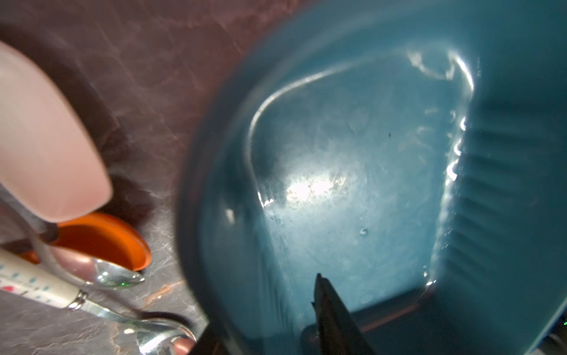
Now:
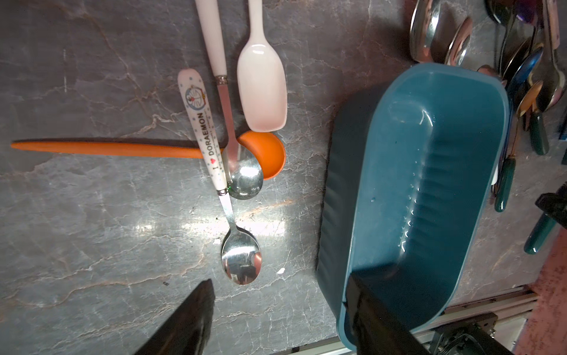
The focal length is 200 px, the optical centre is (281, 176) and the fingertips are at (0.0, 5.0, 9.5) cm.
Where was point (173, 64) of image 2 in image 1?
out of view
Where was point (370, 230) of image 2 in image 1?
[372, 265]
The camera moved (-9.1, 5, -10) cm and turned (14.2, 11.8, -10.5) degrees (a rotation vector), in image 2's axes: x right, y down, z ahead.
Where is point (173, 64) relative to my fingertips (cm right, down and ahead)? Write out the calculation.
In image 1: out of view, so can't triangulate
Estimated depth ≈ 14.1 cm
Right of the camera ≈ -7.6 cm
Down from the camera ≈ -7.4 cm
From the fingertips = (right, down, depth) - fingertips = (-7.6, -7.4, 14.1) - (0.0, 5.0, 9.5) = (-7.6, -12.4, 4.6) cm
Is that point where the fingertips would close? no
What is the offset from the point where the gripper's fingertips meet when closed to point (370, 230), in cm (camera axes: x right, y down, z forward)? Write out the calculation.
In image 1: (372, 265)
Lens distortion: small
Corrected for the turn = (372, 265) rotated by (-14.2, -11.8, 10.5) degrees = (313, 338)
Shift in y = 338 - 230 = 108 px
Pixels from centre = 338 - 176 = 162 px
Depth = (focal length × move down - pixels from centre × move ahead) / shift = (200 × 5 - 162 × (-10)) / 108 = (1000 - (-1620)) / 108 = 2620 / 108 = 24.3 cm
Right of the camera ≈ 10.8 cm
Down from the camera ≈ 6.2 cm
From the fingertips = (right, down, depth) - fingertips = (10.8, 6.2, 24.3) - (0.0, 5.0, 9.5) = (10.8, 1.2, 14.8) cm
Is that point where the fingertips would close? no
